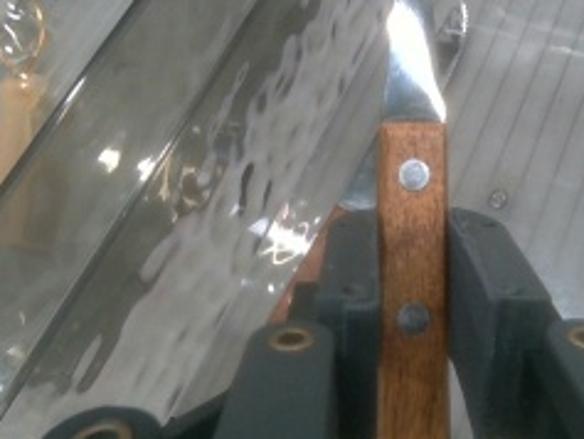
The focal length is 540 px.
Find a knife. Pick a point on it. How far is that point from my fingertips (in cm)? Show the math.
Where the fingertips would meet: pixel (406, 248), depth: about 11.2 cm
Knife: pixel (412, 255), depth: about 8.8 cm
Ahead = object depth - fingertip depth = 8.8 - 11.2 = -2.4 cm
Right of the fingertips: about -0.1 cm
Down from the fingertips: about 0.0 cm
Distance = sqrt(ahead^2 + right^2 + down^2) = sqrt((-2.4)^2 + (-0.1)^2 + 0.0^2) = 2.4 cm
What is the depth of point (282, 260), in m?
0.197
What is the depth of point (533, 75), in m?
0.213
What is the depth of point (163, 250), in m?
0.146
